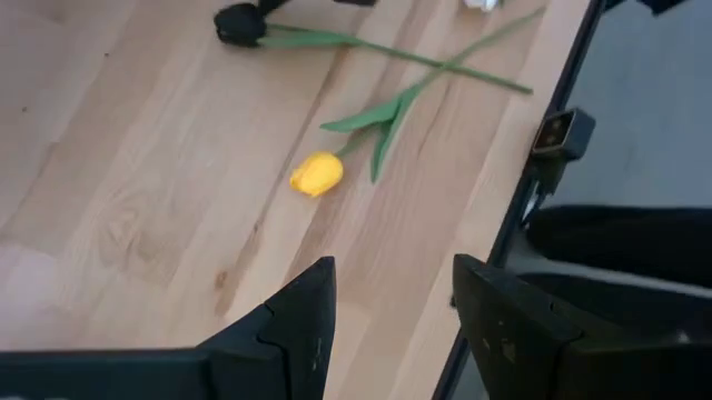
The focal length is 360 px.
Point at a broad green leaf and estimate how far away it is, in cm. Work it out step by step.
Position in the image: (382, 112)
Edge pixels: (331, 130), (397, 107)
Apparent size = sqrt((397 - 331)^2 + (130 - 107)^2) = 70 px
Actual size ≈ 7.3 cm
Depth = focal length * actual size / apparent size = 360 * 7.3 / 70 = 37.5 cm
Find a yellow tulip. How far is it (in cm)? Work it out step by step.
Position in the image: (317, 176)
Edge pixels: (301, 191), (335, 157)
Apparent size = sqrt((335 - 301)^2 + (191 - 157)^2) = 48 px
Actual size ≈ 4.4 cm
Depth = focal length * actual size / apparent size = 360 * 4.4 / 48 = 33.0 cm
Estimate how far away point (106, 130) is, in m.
0.325
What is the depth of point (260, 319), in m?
0.067
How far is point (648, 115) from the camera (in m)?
1.219
